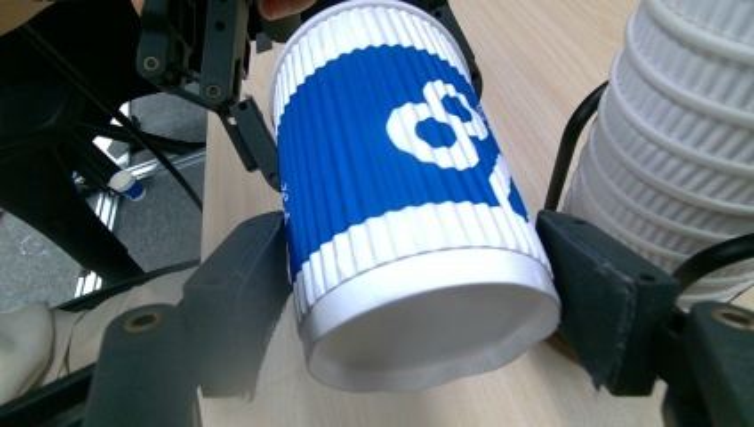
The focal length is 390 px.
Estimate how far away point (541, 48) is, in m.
0.379
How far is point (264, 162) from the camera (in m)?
0.140
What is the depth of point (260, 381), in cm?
24.3
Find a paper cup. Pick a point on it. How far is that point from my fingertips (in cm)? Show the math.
Where the fingertips would meet: pixel (406, 235), depth ≈ 11.2 cm
Paper cup: pixel (427, 301), depth ≈ 6.6 cm
Ahead = object depth − fingertip depth = 6.6 − 11.2 = -4.6 cm
Right of the fingertips ≈ 0.0 cm
Down from the fingertips ≈ 0.9 cm
Straight-line distance = √(ahead² + right² + down²) = √((-4.6)² + 0.0² + 0.9²) = 4.7 cm
